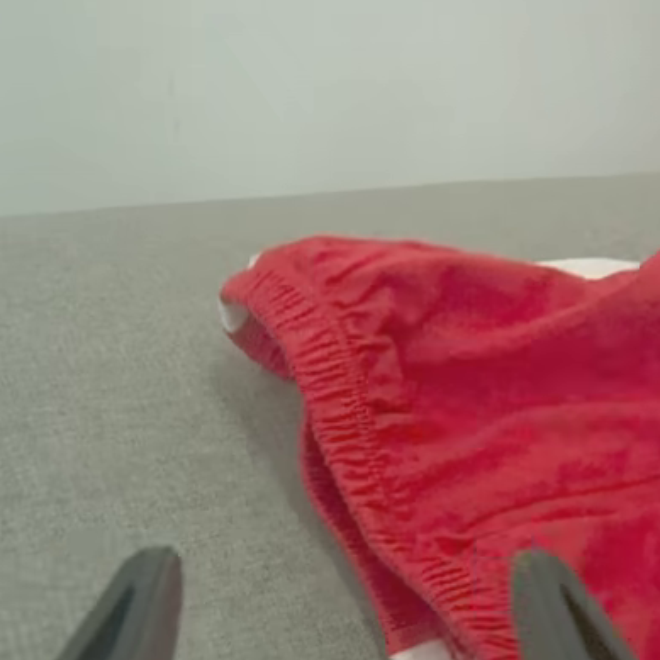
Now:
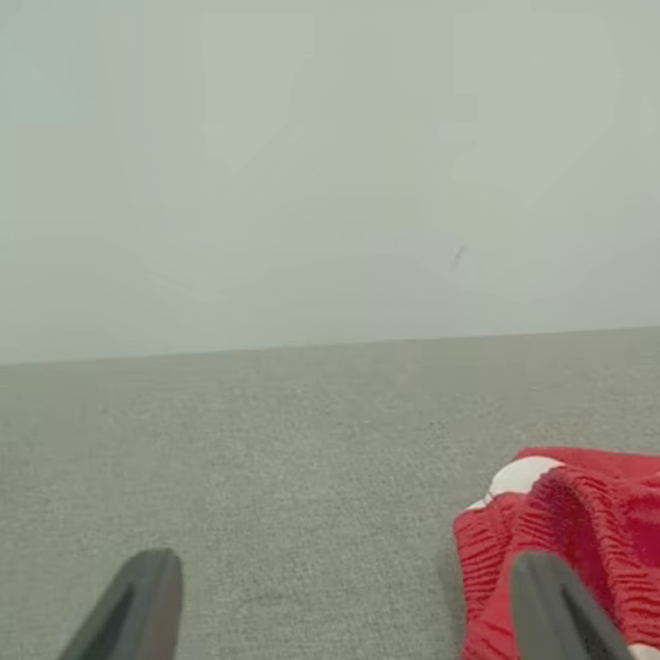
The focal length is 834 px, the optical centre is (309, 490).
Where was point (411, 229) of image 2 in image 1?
[117, 83]
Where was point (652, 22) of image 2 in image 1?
out of view
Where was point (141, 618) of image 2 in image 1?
on the gripper
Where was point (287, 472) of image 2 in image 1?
out of view
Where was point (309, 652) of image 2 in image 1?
out of view
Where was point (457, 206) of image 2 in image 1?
[167, 55]
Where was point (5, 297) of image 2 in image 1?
out of view
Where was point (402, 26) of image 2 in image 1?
out of view
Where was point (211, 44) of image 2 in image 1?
out of view
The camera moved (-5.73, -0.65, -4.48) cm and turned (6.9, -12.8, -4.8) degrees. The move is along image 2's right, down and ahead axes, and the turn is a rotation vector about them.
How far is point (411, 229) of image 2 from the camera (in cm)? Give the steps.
Same point in image 1: (117, 83)
Lens distortion: small
Corrected for the turn = (117, 83) rotated by (-6.9, 12.8, 4.8) degrees = (339, 202)
Parallax in x = 339 − 411 = -72 px
Pixels from centre = 339 − 309 = 30 px
Depth = (focal length × move right − pixels from centre × move ahead) / parallax = (834 × (-5.73) − 30 × (-4.48)) / (-72) = (-4778.82 − (-134.4)) / (-72) = -4644.42 / (-72) = 64.5 cm
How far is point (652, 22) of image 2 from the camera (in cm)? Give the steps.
Same point in image 1: out of view, so can't triangulate
Depth by eye ≈ 59.9 cm
